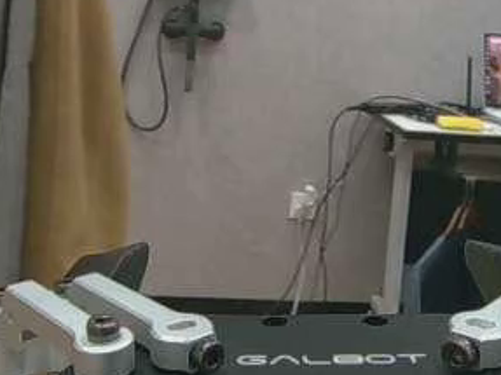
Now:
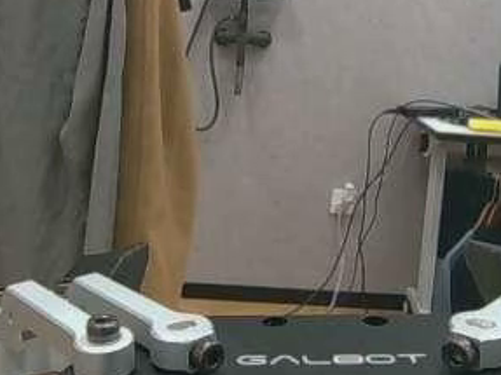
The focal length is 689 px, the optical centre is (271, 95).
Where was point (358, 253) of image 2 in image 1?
[320, 261]
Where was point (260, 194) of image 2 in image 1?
[215, 198]
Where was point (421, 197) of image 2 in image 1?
[386, 199]
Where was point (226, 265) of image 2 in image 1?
[178, 276]
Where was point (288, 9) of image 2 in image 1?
out of view
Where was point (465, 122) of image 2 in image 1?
[433, 120]
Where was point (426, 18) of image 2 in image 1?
[390, 8]
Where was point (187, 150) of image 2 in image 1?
[116, 158]
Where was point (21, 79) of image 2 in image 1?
out of view
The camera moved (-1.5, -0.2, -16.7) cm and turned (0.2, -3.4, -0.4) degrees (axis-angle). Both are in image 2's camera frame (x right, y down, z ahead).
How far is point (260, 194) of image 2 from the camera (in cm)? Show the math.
Match in image 1: (215, 198)
Lens distortion: small
With the camera's turn undone = (215, 198) rotated by (-0.2, 3.4, 0.4) degrees = (255, 200)
Parallax in y = 200 - 194 = 6 px, too small to triangulate
Depth ~ 241.9 cm
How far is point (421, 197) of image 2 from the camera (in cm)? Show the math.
Match in image 1: (386, 199)
Lens distortion: small
With the camera's turn undone = (386, 199) rotated by (-0.2, 3.4, 0.4) degrees = (428, 204)
Parallax in x = 428 - 421 = 7 px, too small to triangulate
Depth ~ 241.6 cm
